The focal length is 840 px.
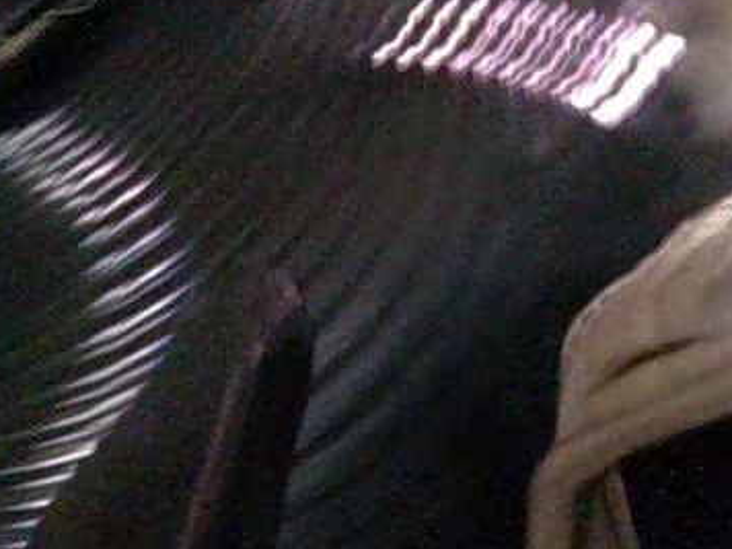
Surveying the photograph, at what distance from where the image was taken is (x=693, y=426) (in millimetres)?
76

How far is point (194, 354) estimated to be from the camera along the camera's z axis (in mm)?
81

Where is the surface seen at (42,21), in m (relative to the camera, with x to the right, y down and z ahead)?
(-0.153, -0.119, 0.388)

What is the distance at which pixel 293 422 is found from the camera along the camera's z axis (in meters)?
0.085

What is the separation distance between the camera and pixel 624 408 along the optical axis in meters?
0.079

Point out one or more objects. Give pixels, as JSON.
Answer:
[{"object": "washer drum", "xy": [130, 198]}]

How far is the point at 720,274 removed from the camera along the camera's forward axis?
77 mm

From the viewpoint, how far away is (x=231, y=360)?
78mm

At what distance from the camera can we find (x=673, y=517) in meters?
0.073

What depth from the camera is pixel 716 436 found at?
0.074 m
